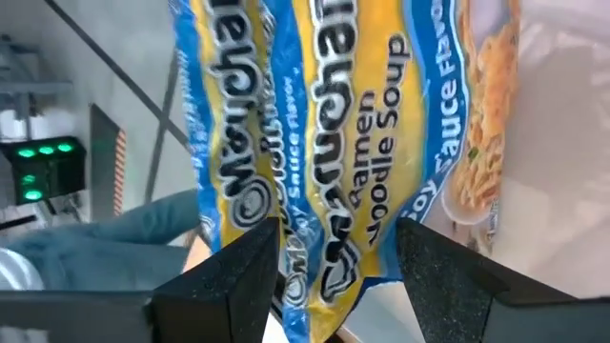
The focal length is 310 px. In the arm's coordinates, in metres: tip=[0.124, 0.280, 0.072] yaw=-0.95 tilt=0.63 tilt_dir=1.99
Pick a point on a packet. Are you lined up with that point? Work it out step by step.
Packet: at (216, 24)
Going straight down, the gripper lands at: (336, 228)
Offset right in the picture: about -0.021 m
Offset up in the picture: about 0.065 m
Picture right, in the arm's axes = (cos(yaw), sin(yaw)) = (cos(-0.95), sin(-0.95)) = (0.582, -0.813)
Picture up, in the arm's axes = (-sin(yaw), cos(yaw)) = (0.813, 0.582)
Move = offset right * picture right + offset up * picture up = -0.021 * (0.582, -0.813) + 0.065 * (0.813, 0.582) = (0.041, 0.055) m
New position = tip + move = (0.124, 0.280) + (0.041, 0.055) = (0.165, 0.335) m
Distance to move = sqrt(0.041^2 + 0.055^2) = 0.069 m
Lined up (within 0.02 m)? 0.069 >= 0.02, so no
